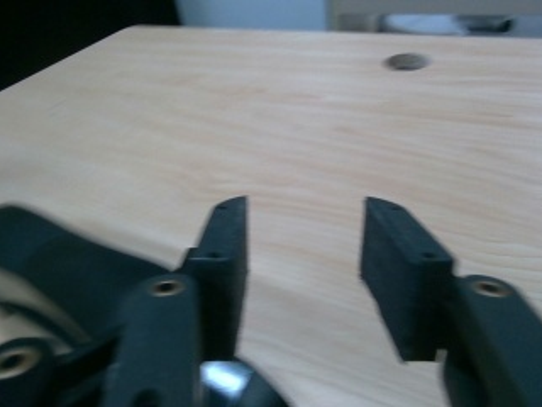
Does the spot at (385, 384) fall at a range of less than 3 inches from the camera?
no
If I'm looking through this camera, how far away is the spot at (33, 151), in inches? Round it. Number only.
16
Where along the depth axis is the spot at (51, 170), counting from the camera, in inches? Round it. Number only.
14
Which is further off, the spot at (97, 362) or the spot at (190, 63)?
spot at (190, 63)
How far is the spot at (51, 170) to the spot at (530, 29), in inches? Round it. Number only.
83
